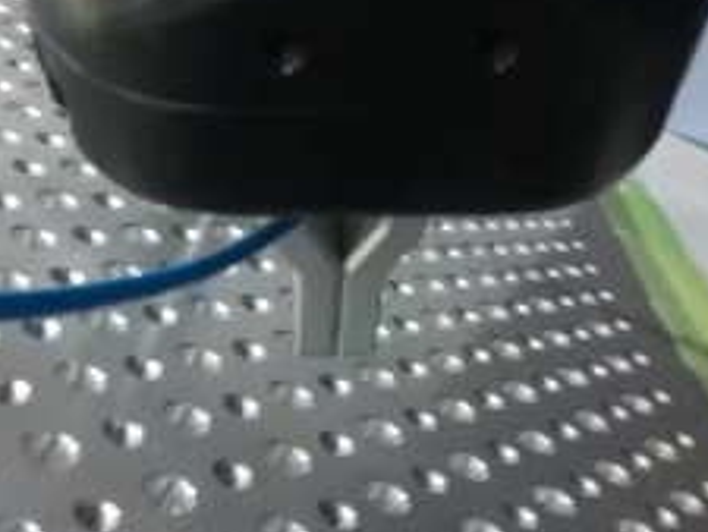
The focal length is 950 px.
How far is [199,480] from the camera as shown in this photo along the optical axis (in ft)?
0.511

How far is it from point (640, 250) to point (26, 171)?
0.863ft

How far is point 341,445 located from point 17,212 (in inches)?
3.34

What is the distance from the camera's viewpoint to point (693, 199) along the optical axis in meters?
0.564

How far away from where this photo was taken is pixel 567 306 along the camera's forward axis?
11.97 inches

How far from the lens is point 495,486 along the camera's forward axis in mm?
197

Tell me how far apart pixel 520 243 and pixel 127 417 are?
202 mm

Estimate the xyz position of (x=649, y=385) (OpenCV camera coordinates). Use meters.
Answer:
(0.083, 0.034, 0.280)

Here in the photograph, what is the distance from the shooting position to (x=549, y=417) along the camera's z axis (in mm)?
234

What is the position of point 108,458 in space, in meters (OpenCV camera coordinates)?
(-0.039, 0.031, 0.149)

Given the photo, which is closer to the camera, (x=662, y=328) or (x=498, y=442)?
(x=498, y=442)

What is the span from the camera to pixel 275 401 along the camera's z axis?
18.5 cm

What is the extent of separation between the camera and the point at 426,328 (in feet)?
0.799

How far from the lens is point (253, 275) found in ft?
0.736

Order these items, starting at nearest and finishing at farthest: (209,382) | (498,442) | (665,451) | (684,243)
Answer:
(209,382), (498,442), (665,451), (684,243)

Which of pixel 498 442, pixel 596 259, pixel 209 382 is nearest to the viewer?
pixel 209 382

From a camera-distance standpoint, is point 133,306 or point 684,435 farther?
point 684,435

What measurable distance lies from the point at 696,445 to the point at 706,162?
0.478 m

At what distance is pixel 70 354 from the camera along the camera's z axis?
167 millimetres

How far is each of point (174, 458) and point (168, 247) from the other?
7.1cm

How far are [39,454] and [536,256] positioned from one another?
22.2 cm

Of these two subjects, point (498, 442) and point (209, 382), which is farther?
point (498, 442)

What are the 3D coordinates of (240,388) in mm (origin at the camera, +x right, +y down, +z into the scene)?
(-22, 24, 183)
